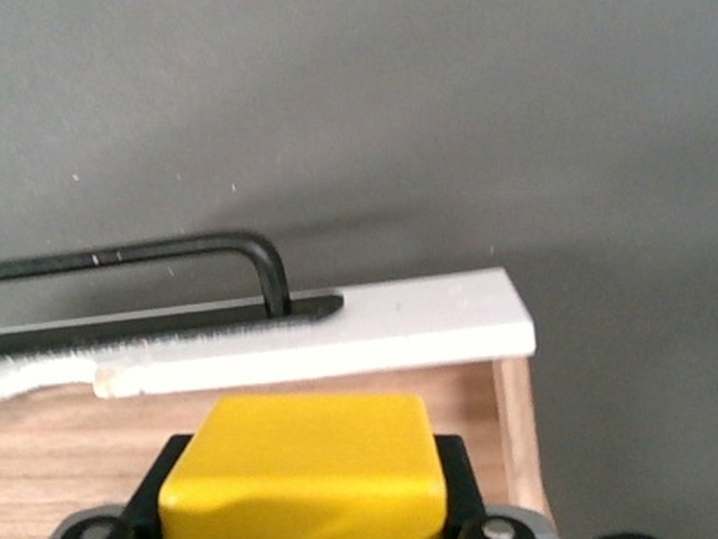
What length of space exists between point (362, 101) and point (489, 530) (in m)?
0.287

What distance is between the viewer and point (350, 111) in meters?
0.372

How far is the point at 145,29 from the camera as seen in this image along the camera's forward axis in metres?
0.368

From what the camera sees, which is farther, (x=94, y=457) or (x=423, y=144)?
(x=423, y=144)

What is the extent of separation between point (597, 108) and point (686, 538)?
0.258m

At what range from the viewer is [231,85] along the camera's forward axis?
0.373m

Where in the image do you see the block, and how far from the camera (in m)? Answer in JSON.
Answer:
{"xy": [303, 520], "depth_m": 0.117}

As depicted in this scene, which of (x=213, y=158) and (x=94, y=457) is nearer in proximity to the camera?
(x=94, y=457)

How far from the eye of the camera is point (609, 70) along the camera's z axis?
14.17 inches

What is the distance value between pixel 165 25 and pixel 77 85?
6.0cm

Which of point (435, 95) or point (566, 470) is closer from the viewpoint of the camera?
point (435, 95)

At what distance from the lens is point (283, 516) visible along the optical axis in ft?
0.384

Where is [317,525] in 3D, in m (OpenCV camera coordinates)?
(-0.007, 0.043, 0.117)

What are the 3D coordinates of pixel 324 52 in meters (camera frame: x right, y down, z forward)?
(-0.018, -0.116, 0.366)

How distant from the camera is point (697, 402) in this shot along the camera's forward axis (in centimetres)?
39.8

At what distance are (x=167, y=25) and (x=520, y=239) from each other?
225mm

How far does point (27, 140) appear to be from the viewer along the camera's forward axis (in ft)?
1.268

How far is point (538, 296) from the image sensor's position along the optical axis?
15.34 inches
